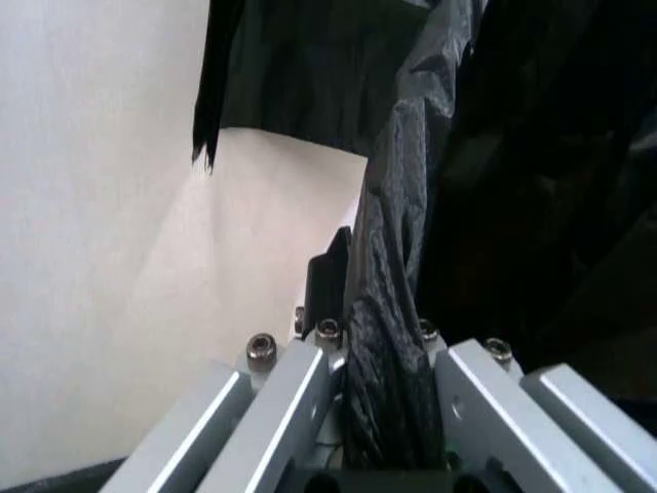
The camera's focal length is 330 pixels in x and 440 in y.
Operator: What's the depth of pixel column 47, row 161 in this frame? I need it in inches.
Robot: Approximately 11.9 inches
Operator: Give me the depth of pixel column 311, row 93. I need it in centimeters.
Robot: Approximately 33.7 centimeters
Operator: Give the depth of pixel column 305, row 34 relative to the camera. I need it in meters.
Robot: Approximately 0.309 meters
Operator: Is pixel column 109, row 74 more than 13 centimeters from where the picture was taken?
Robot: Yep
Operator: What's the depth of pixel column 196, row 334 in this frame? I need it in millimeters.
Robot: Approximately 429 millimeters
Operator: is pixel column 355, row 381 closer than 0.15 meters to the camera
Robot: Yep
